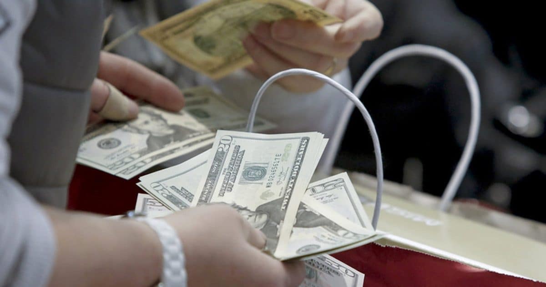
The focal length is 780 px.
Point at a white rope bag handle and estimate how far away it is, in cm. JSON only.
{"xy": [472, 101], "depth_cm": 64.5}
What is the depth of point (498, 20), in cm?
78.8
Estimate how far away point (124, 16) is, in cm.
65.8
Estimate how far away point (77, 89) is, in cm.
37.8
